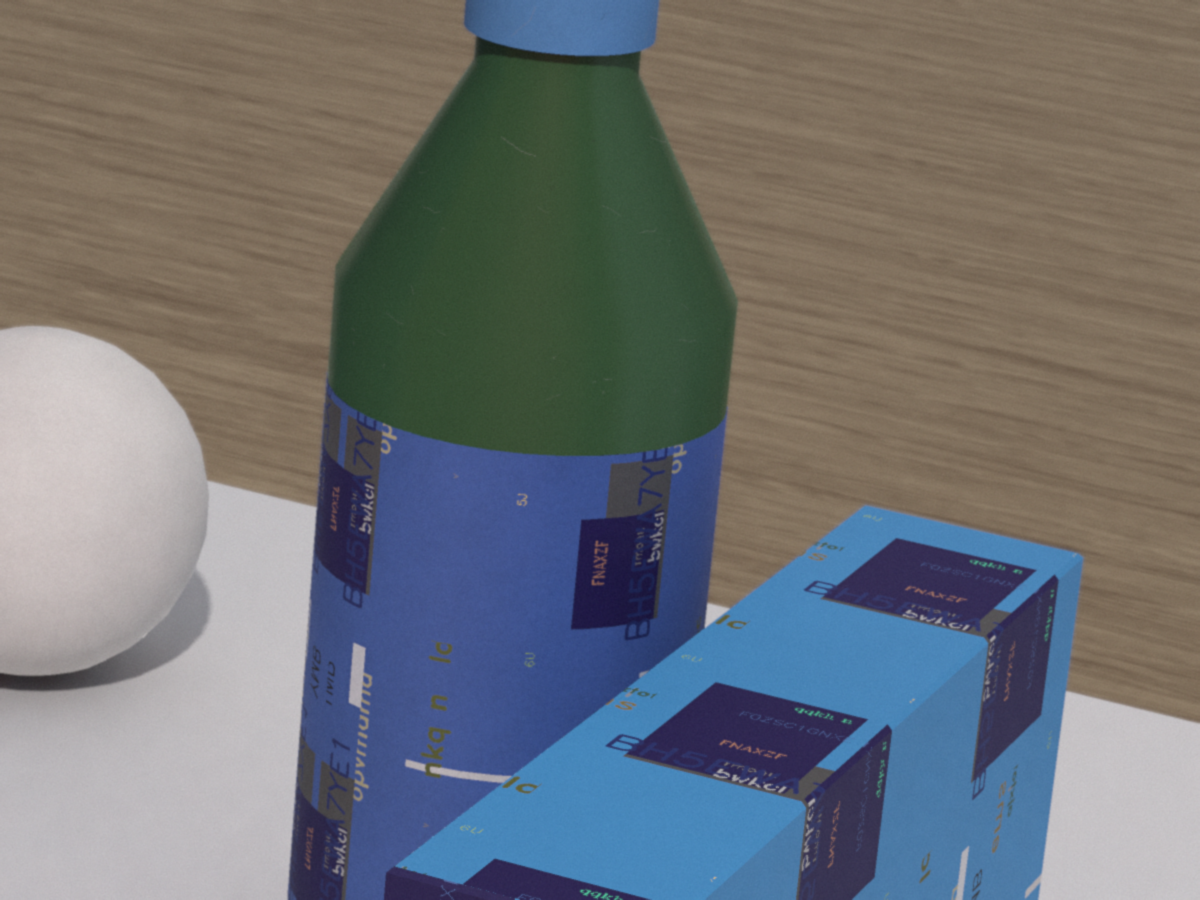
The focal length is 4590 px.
1. How much distance separates the camera from pixel <196, 314>, in m? Tell me briefly.
Somewhere near 3.78 m.
2. Pixel <10, 870> and pixel <1095, 693>: which one is nearer to the camera? Tell me briefly.
Pixel <10, 870> is nearer.
3. Is pixel <852, 719> more in the foreground than pixel <866, 72>?
Yes.
4. Please report the distance between the lens and pixel <122, 44>. Report lengths in m. Tell me briefly.
About 4.62 m from the camera.
5. How far does the camera sit from pixel <121, 134>, in m? Tell me briefly.
Roughly 4.30 m.
